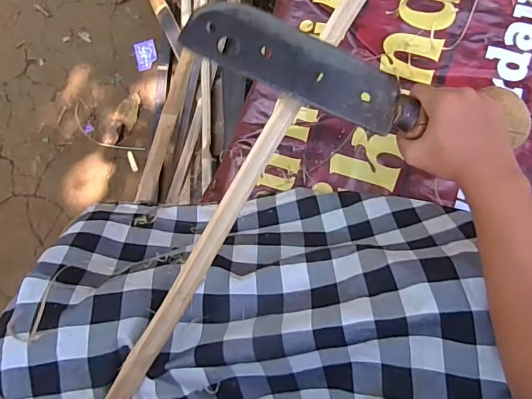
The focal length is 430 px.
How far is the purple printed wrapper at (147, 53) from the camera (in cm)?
120.1
